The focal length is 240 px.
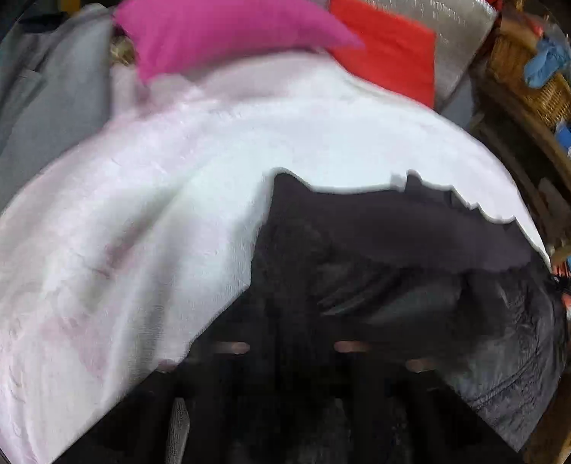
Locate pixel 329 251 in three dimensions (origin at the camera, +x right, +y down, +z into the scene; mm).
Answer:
(31, 13, 162)

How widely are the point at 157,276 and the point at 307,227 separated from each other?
0.380 ft

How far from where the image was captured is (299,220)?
176mm

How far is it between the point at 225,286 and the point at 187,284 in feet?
0.091

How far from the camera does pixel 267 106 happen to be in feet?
1.030

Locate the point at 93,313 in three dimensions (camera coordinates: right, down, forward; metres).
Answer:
(-0.141, 0.058, 0.120)

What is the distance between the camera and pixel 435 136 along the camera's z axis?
40.1 centimetres

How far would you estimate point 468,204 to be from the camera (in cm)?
28.6

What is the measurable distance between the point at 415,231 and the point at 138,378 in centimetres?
24.3

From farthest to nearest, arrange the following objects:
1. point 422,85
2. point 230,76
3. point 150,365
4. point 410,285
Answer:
1. point 422,85
2. point 230,76
3. point 410,285
4. point 150,365

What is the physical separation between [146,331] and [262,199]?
0.472ft

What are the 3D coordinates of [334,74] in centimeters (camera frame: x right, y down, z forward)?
(9.2, -29.9, 36.5)

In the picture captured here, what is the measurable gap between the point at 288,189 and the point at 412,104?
0.510 meters

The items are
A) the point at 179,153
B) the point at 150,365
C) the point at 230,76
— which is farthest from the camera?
the point at 230,76

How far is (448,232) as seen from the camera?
189mm

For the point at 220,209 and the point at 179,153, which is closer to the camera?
the point at 220,209

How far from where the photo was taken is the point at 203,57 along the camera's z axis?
226mm

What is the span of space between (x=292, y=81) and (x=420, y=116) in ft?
1.085

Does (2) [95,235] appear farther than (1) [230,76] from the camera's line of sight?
No

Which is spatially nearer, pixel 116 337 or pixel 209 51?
pixel 116 337

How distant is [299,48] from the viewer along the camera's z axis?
1.038 ft

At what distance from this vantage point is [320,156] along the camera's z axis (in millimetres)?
265

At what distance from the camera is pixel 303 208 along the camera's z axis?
18.6 cm
